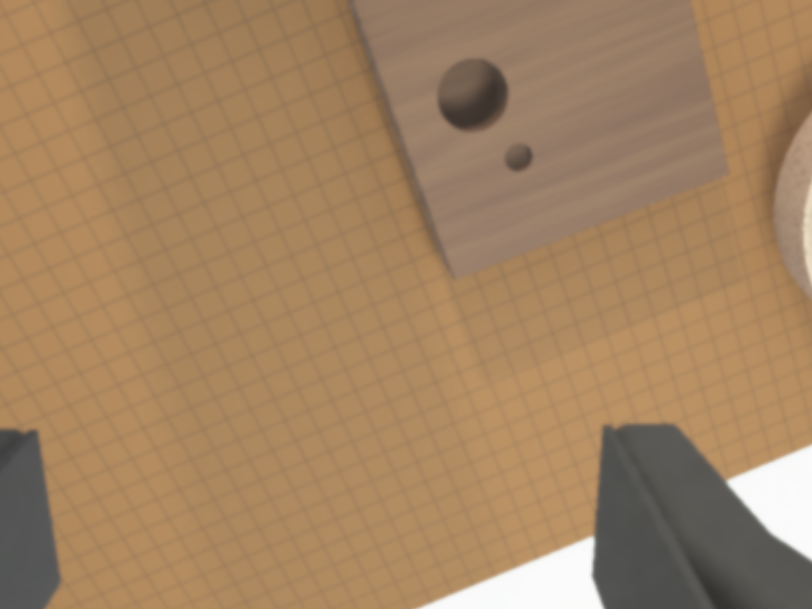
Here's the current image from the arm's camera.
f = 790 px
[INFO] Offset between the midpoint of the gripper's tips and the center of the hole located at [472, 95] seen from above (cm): 6.4
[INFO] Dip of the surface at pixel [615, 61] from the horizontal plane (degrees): 0
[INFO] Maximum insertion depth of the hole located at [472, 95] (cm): 1.5
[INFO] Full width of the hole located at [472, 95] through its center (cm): 2.1
